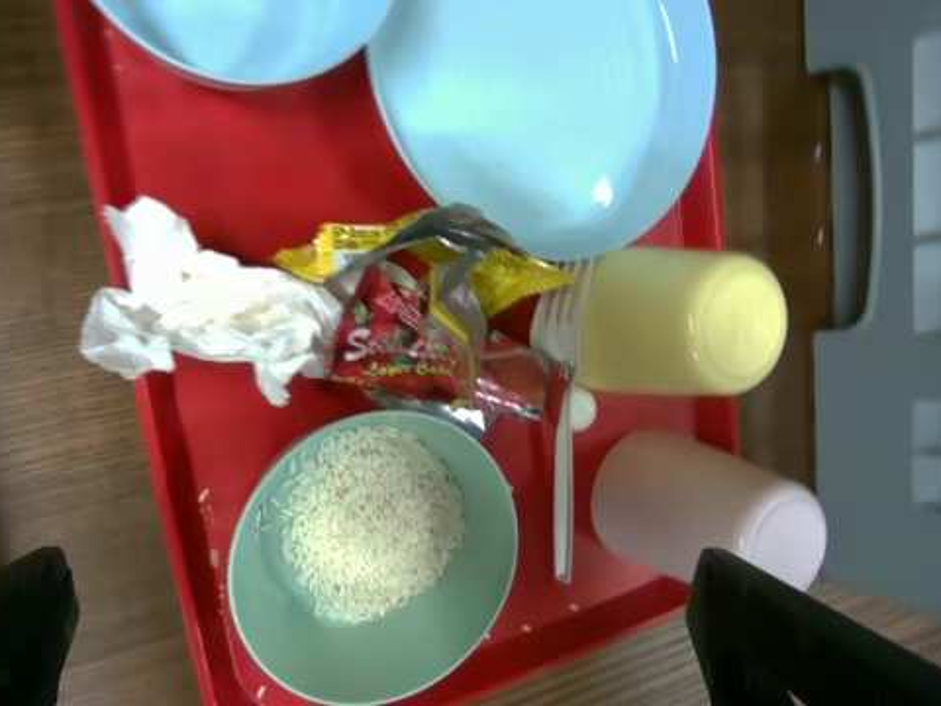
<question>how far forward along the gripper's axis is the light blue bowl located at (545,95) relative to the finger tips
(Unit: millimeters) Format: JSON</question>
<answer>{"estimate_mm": 257}</answer>
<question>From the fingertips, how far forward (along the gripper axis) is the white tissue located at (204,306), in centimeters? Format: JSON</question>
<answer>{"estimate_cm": 14.2}</answer>
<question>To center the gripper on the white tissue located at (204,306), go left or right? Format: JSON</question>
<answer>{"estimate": "left"}</answer>
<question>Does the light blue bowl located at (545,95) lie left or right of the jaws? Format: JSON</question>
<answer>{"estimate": "right"}</answer>
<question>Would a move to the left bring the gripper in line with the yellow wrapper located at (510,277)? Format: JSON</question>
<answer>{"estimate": false}</answer>
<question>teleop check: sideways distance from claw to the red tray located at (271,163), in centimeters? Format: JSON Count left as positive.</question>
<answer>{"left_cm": 4.8}</answer>
